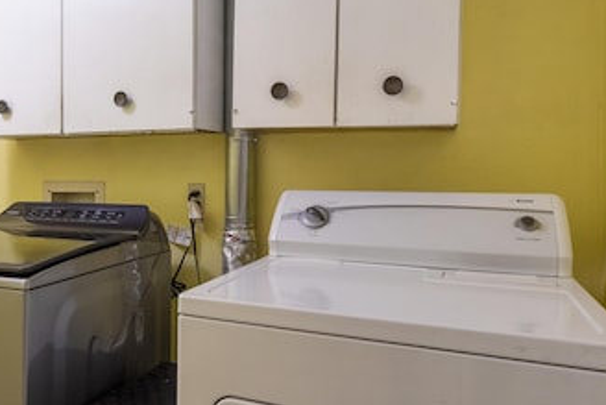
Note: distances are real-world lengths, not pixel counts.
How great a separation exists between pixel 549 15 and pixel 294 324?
4.10 ft

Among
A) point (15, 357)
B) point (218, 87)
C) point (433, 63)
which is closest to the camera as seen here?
point (15, 357)

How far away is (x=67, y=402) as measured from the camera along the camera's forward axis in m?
1.35

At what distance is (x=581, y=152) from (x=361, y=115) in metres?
0.65

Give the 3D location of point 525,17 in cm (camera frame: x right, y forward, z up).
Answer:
(63, 169, 54)

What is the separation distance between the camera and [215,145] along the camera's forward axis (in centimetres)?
188

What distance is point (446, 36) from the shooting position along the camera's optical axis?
1.42 meters

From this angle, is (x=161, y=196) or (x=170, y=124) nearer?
(x=170, y=124)

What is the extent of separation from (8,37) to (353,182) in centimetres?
127

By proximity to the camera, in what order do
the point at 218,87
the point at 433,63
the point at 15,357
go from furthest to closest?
the point at 218,87 → the point at 433,63 → the point at 15,357

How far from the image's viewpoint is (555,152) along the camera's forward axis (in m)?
1.68

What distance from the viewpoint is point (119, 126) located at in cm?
162

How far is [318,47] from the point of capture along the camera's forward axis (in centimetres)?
149

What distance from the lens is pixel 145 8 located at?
156 centimetres

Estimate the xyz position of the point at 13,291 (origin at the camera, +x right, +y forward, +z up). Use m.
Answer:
(-0.69, 1.19, -0.21)

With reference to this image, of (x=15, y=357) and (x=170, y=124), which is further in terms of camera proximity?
(x=170, y=124)

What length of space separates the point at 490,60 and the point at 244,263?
0.96 meters

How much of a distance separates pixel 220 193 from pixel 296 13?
675mm

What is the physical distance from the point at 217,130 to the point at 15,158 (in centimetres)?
100

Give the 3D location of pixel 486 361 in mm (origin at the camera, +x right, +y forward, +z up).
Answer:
(276, 905, -246)

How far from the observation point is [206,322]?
39.9 inches

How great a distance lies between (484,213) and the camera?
1.43 meters

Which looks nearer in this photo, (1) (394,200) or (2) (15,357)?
(2) (15,357)
